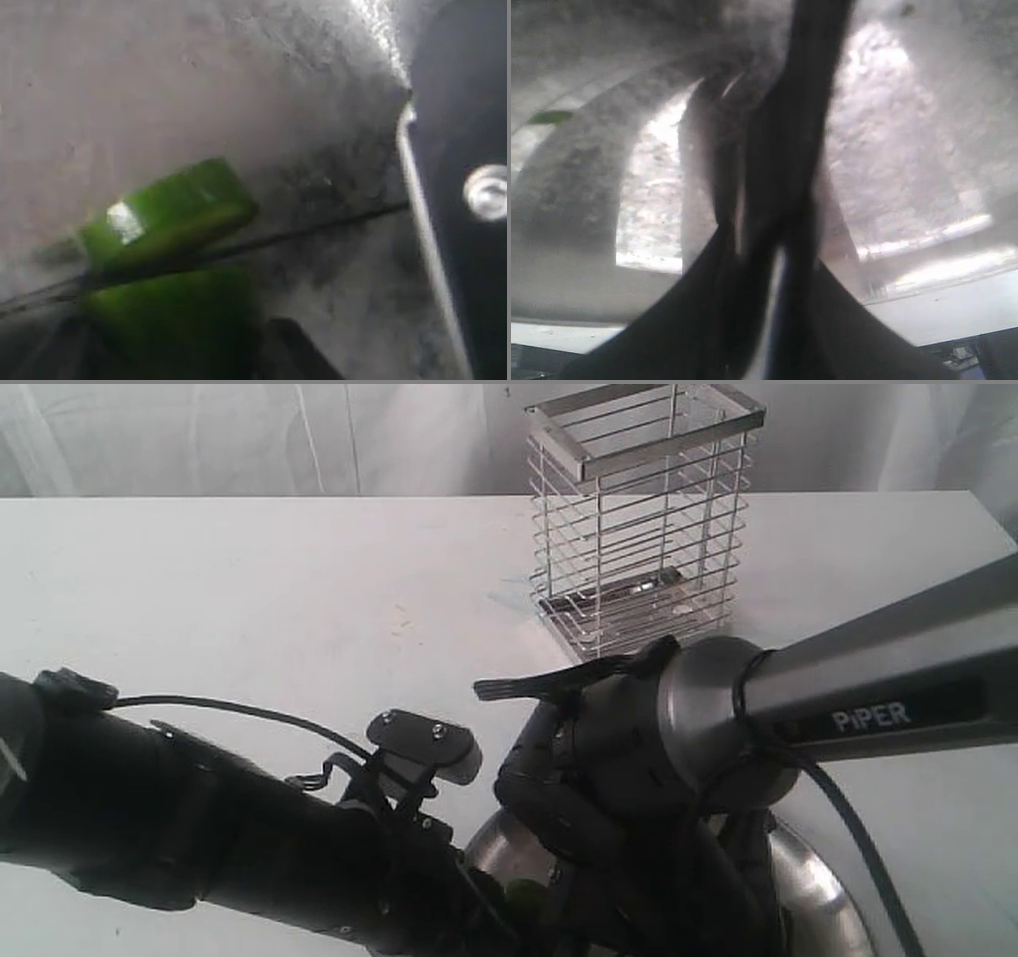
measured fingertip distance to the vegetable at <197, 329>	0.01 m
